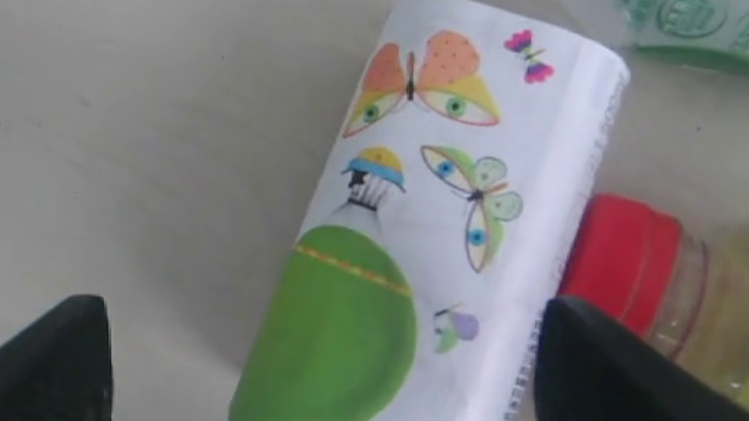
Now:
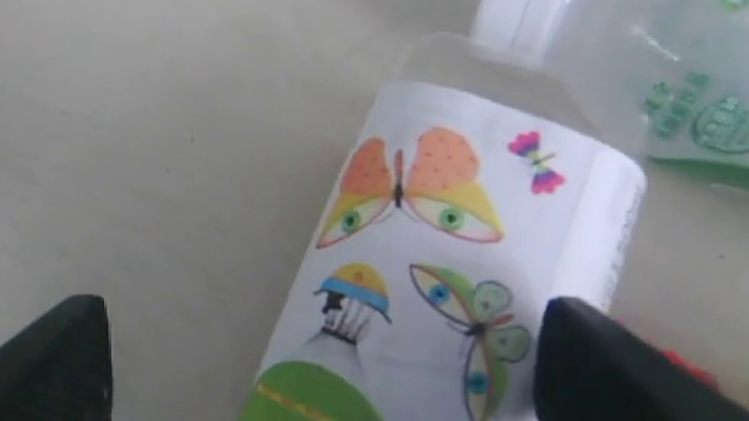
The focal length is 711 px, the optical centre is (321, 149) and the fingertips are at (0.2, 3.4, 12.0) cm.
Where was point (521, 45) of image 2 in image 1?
out of view
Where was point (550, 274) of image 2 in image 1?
[540, 151]
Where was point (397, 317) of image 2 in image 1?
[410, 188]
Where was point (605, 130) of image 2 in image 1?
[589, 27]
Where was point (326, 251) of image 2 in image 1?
[351, 138]
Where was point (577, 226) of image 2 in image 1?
[563, 109]
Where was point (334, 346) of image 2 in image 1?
[359, 212]
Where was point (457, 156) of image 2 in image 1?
[461, 55]
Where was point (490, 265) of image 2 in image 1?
[489, 144]
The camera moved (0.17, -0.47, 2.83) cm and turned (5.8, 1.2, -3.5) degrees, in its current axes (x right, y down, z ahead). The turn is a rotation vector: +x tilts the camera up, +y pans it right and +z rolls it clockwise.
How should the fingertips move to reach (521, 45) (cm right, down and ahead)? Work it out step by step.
In image 1: out of view, so can't triangulate
Estimated depth ~ 17.3 cm
Right of the camera = (x - centre x) * depth / focal length = (521 - 321) * 17.3 / 711 = 4.9 cm
Down from the camera = (y - centre y) * depth / focal length = (45 - 149) * 17.3 / 711 = -2.5 cm
From the fingertips = (right, down, depth) - fingertips = (4.9, -2.5, 17.3) - (0.2, 3.4, 12.0) = (4.7, -5.9, 5.3) cm
Is that point where the fingertips would close? no
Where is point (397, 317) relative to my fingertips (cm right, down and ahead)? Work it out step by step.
In image 1: (410, 188)
Lens distortion: small
Corrected for the turn = (410, 188) rotated by (-5.8, -1.2, 3.5) degrees = (391, 266)
Shift in y = 266 - 317 = -51 px
Pixels from centre = 266 - 149 = 117 px
Depth = (focal length * move down - pixels from centre * move ahead) / shift = (711 * (-0.47) - 117 * 2.83) / (-51) = (-334.17 - 331.11) / (-51) = -665.28 / (-51) = 13.0 cm
Right of the camera = (x - centre x) * depth / focal length = (397 - 321) * 13.0 / 711 = 1.4 cm
Down from the camera = (y - centre y) * depth / focal length = (317 - 149) * 13.0 / 711 = 3.1 cm
From the fingertips = (right, down, depth) - fingertips = (1.4, 3.1, 13.0) - (0.2, 3.4, 12.0) = (1.2, -0.3, 1.0) cm
Is that point where the fingertips would close? maybe
